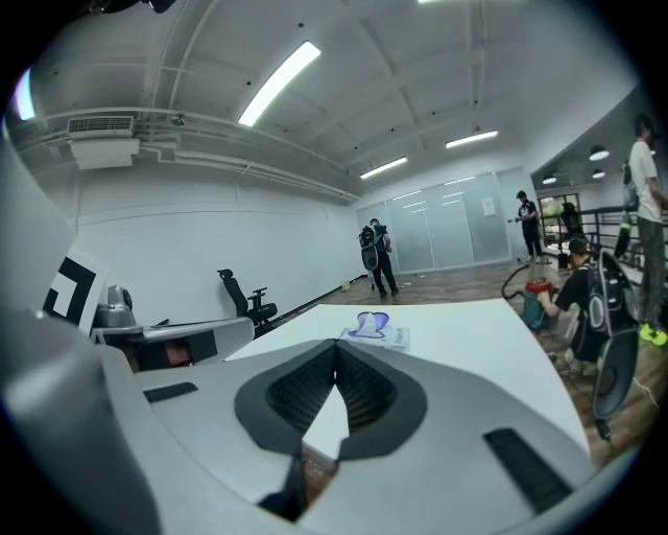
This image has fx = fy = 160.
### I'd like to know which is nearer the camera: the pack at (375, 331) or the point at (423, 301).
pack at (375, 331)

### Is the point at (376, 319) more in the foreground than the point at (340, 118)?
yes

### Let me know the depth of the point at (276, 229). Use m. Round it. Leave out the unit.
3.0

### From where the camera sits, does the point at (276, 184) lie nearer than the point at (323, 242)?
yes

